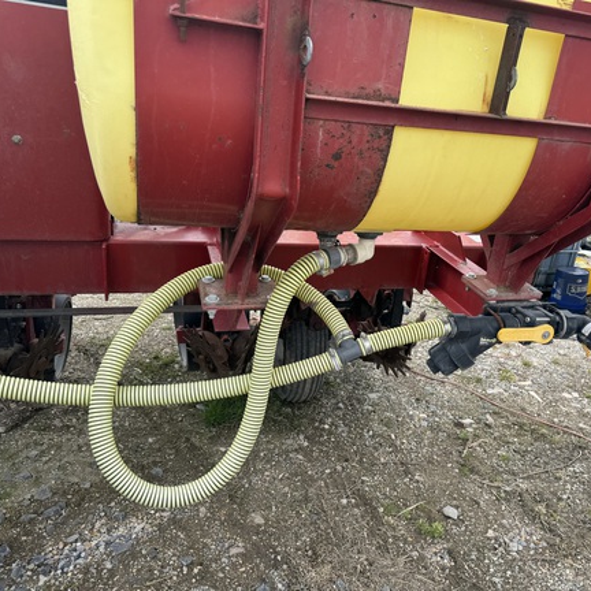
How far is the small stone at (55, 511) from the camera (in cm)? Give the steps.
Endpoints: (41, 516), (65, 502)
Actual span ≈ 12.0 cm
Span in pixels = √((65 - 41)² + (516 - 502)²) = 28 px
Focal length ≈ 580 px
Distance = focal length · actual span / span in pixels = 580 · 12.0 / 28 = 248.6 cm
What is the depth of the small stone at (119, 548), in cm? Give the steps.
Endpoints: (109, 550), (132, 542)
Actual span ≈ 10.2 cm
Span in pixels = √((132 - 109)² + (550 - 542)²) = 24 px
Distance = focal length · actual span / span in pixels = 580 · 10.2 / 24 = 246.5 cm
